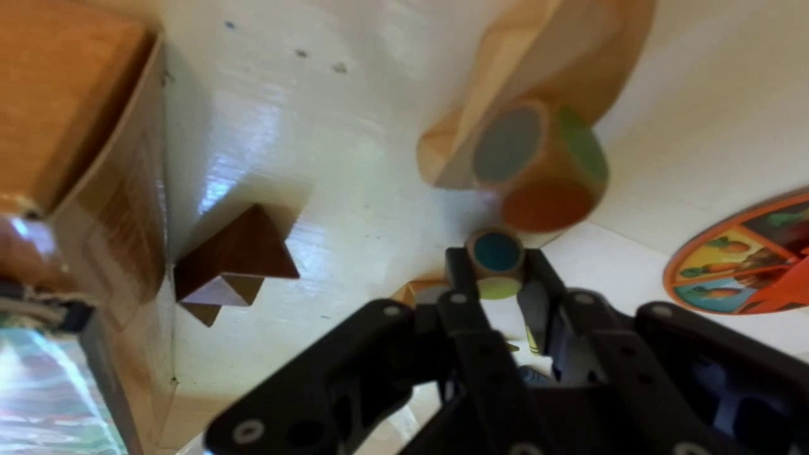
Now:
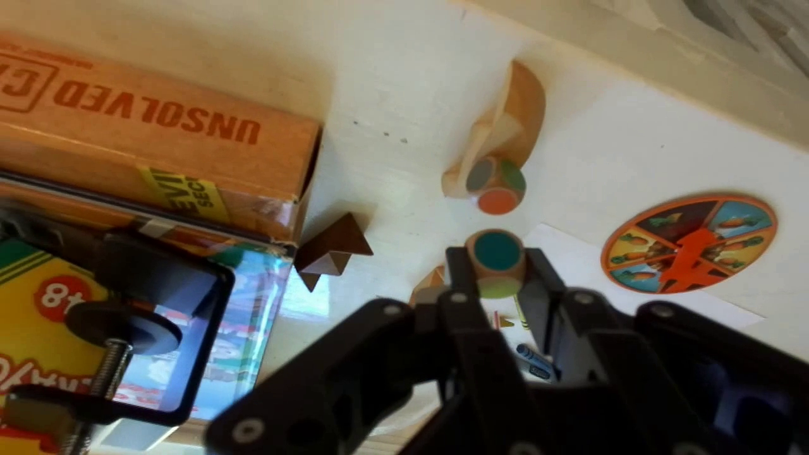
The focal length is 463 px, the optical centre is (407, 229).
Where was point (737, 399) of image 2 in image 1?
on the gripper
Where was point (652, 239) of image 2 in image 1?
[759, 244]
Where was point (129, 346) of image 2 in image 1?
out of view
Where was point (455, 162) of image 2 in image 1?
[445, 114]
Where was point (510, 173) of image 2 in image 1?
[577, 139]
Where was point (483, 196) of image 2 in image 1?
[518, 191]
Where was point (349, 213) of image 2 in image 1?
[256, 206]
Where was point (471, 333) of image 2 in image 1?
on the gripper
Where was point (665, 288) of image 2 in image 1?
[747, 308]
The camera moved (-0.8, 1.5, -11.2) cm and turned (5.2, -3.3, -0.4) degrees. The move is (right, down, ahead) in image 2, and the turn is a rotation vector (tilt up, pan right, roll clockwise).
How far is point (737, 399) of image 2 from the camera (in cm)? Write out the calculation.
Same point in image 1: it moves with the camera, so can't triangulate
Depth by eye ≈ 10.1 cm
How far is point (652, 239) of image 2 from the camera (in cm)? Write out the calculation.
Same point in image 1: (759, 244)
Lens distortion: small
With the camera's turn undone = (759, 244) rotated by (-5.2, 3.3, 0.4) degrees = (806, 291)
Disparity in x = 806 − 652 = 154 px
Pixels from centre = 806 − 407 = 399 px
Depth = (focal length × move right − pixels from centre × move ahead) ÷ disparity = (463 × (-0.8) − 399 × (-11.2)) ÷ 154 = (-370.4 − (-4468.8)) ÷ 154 = 4098.4 ÷ 154 = 26.6 cm
